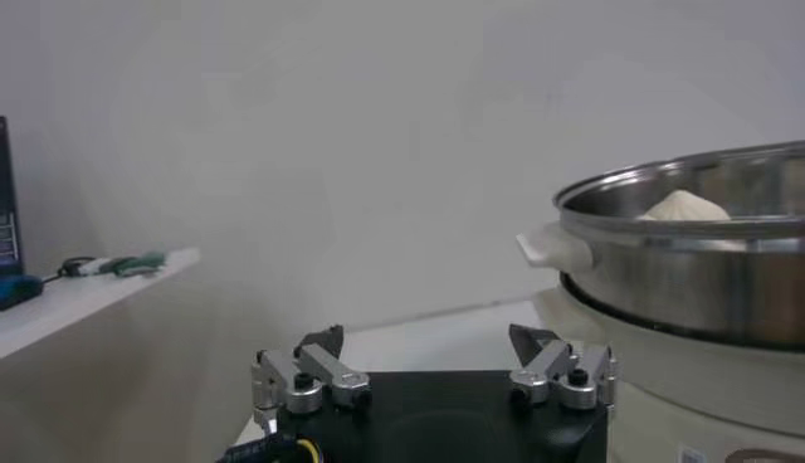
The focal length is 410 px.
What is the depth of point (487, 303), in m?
0.72
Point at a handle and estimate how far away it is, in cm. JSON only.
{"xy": [551, 248], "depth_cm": 32.1}
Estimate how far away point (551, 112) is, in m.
0.64
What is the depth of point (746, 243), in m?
0.21
